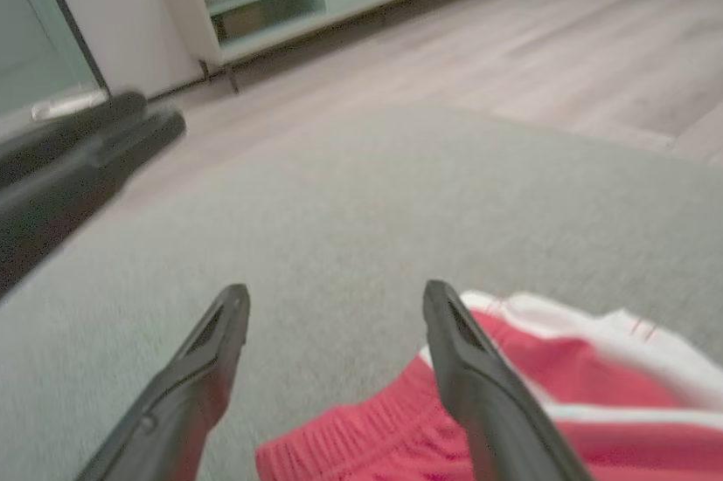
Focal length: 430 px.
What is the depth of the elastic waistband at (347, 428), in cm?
14.1
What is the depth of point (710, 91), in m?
1.062
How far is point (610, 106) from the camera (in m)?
1.106
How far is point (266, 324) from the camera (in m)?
0.233
